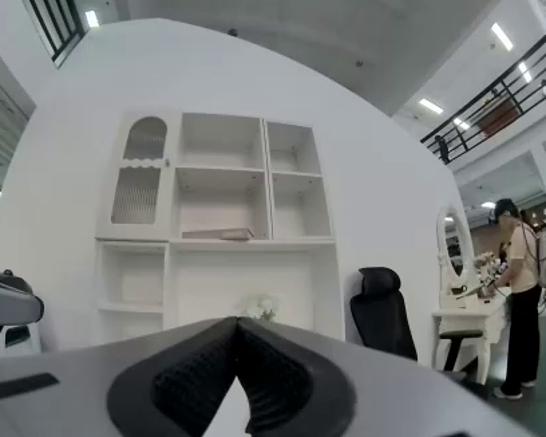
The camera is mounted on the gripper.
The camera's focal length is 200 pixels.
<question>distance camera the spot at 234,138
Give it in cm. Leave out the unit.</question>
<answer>108</answer>
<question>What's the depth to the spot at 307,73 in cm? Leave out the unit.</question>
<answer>164</answer>
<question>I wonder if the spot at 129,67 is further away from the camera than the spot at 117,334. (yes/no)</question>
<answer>Yes.</answer>
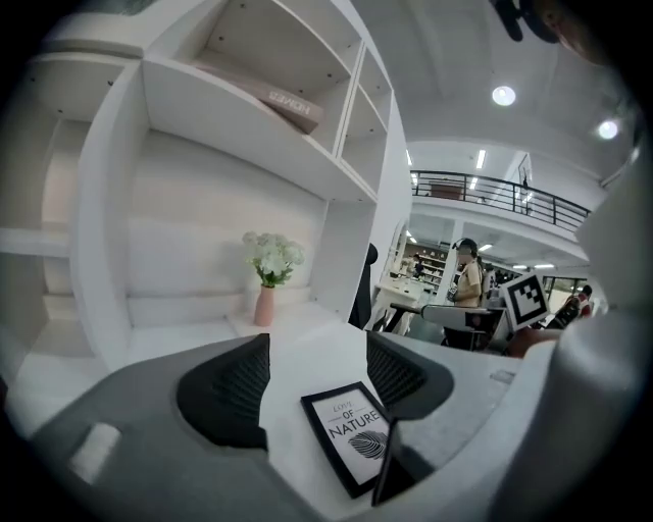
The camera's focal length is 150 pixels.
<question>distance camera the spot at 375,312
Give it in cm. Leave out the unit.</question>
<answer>155</answer>
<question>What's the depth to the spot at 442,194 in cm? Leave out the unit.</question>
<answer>328</answer>
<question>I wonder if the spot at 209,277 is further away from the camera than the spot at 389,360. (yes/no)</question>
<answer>Yes.</answer>
